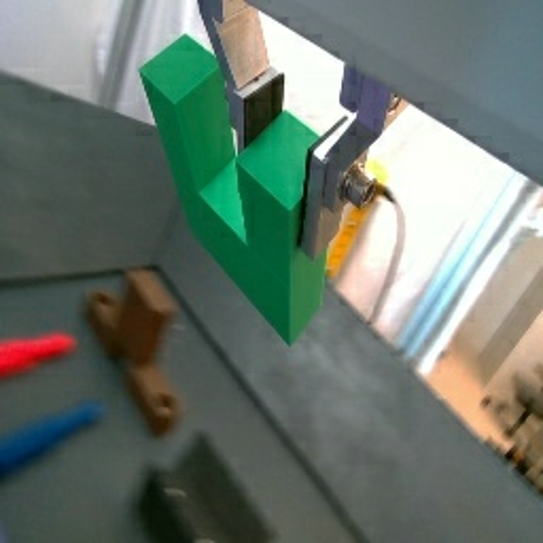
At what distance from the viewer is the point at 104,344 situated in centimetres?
43.4

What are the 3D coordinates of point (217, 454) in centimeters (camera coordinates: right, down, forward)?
(-5.4, 15.4, 37.6)

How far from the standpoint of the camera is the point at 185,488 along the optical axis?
36.4cm

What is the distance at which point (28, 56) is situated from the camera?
0.748 m

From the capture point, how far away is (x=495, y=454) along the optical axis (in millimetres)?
475

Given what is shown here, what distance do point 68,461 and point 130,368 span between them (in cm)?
10.2

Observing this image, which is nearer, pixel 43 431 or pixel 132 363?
pixel 43 431

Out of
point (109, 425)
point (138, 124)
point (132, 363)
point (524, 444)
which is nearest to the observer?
point (109, 425)

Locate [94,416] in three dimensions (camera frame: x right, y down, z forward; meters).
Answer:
(-0.186, 0.117, 0.358)

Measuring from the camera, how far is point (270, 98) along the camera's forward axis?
13.5 cm

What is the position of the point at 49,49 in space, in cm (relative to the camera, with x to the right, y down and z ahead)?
(-50.0, -39.1, 76.5)

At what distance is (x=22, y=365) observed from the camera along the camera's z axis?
0.356m

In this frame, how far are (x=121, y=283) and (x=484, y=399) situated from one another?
10.119 ft

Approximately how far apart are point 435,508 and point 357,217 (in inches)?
14.52

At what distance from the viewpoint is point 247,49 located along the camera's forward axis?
0.409 ft

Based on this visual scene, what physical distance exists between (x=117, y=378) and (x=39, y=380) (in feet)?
0.279

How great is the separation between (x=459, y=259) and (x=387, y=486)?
30.0 cm

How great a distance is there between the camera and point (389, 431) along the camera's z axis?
1.638 feet

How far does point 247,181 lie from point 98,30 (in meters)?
0.876

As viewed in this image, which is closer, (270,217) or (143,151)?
(270,217)

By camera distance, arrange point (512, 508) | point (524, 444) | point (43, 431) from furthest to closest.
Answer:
point (524, 444)
point (512, 508)
point (43, 431)

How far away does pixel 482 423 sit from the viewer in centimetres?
249.1
